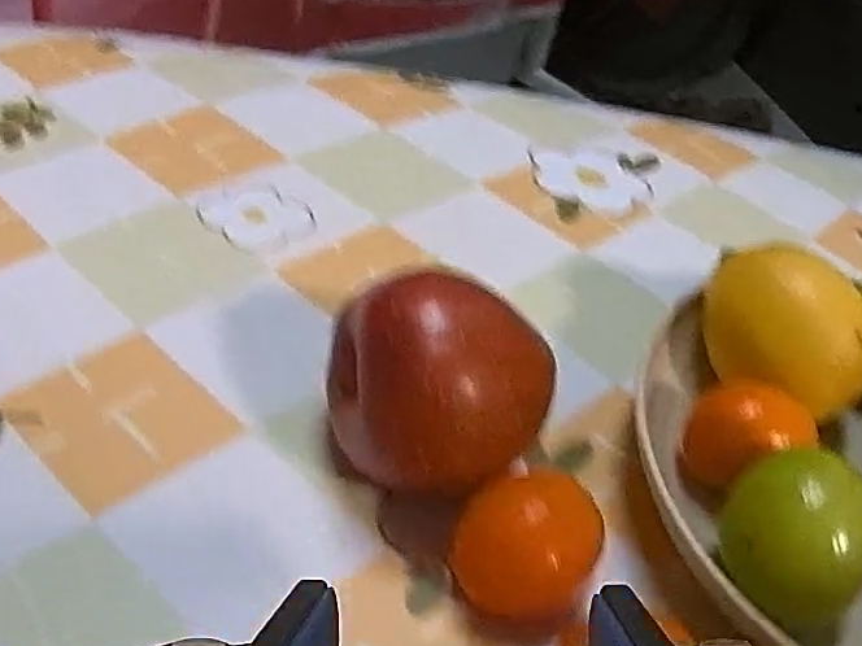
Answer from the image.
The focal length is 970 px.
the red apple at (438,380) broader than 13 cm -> Nope.
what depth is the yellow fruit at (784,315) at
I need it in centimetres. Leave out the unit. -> 29.0
